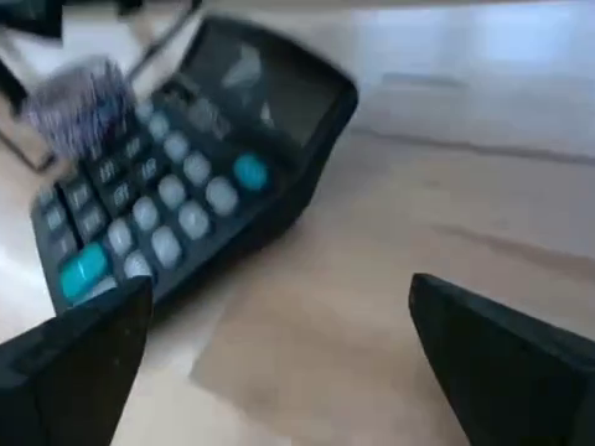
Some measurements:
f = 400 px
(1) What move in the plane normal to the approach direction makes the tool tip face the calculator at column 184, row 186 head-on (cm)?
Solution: Left: 3.5 cm / up: 1.5 cm
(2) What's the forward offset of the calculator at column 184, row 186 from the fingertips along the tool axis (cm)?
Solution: Roughly 5.1 cm
